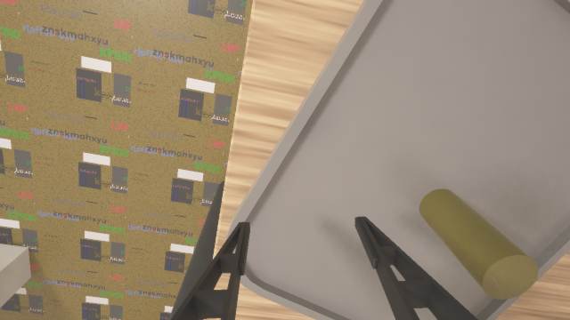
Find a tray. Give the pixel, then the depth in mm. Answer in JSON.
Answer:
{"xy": [410, 140], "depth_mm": 227}

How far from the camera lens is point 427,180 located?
9.39 inches

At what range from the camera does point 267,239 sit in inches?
9.94

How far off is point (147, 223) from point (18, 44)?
0.65 meters

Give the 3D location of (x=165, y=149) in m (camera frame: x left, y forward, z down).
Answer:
(0.385, 1.008, -0.033)

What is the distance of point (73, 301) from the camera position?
1216 mm

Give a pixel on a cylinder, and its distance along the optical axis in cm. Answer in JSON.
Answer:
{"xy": [478, 245], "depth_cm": 18.2}

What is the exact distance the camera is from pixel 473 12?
0.20 metres

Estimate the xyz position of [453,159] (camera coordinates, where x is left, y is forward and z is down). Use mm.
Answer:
(-125, 233, 0)

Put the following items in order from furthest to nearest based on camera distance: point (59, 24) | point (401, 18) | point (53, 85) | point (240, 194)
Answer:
point (53, 85)
point (59, 24)
point (240, 194)
point (401, 18)

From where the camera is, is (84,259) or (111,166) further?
(84,259)

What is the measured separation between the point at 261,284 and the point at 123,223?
1008 mm

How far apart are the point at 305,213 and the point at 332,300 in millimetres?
93

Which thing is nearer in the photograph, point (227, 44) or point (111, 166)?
point (227, 44)

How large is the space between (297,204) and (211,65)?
2.561 ft

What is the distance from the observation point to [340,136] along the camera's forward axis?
223 millimetres

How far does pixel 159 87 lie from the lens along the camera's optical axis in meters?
0.94

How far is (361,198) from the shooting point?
0.24 m

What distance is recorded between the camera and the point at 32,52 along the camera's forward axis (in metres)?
0.89
